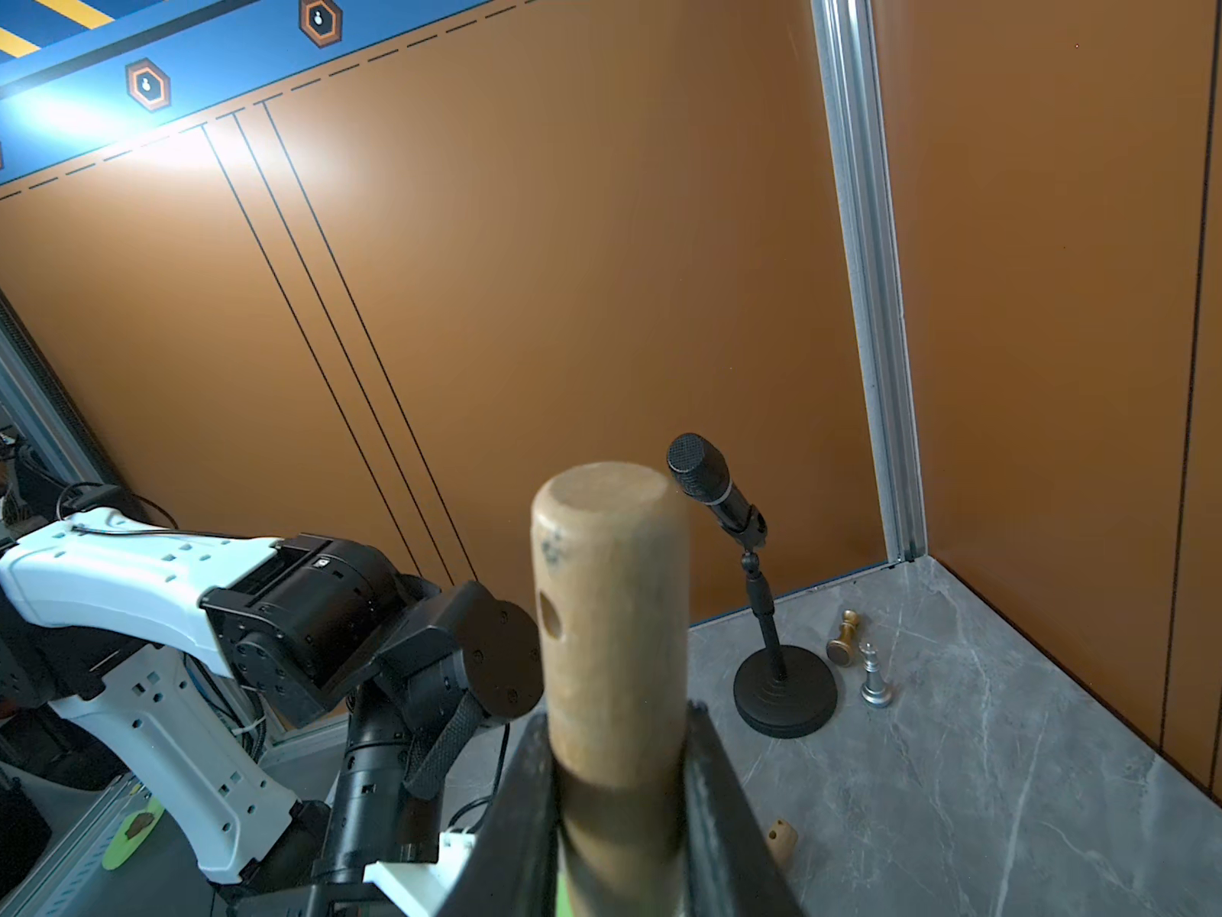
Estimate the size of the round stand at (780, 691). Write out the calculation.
Real size ≈ 11.1 cm
Endpoints: (734, 691), (836, 691)
Size in pixels = 836 - 734 = 102 px
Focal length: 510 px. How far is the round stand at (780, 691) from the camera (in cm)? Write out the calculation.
Depth = focal length * real size / size in pixels = 510 * 11.1 / 102 = 55.5 cm
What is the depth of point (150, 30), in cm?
52.5
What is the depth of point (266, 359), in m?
0.638
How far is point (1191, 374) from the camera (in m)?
0.342
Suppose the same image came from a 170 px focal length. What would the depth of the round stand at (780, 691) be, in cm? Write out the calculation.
Depth = focal length * real size / size in pixels = 170 * 11.1 / 102 = 18.5 cm
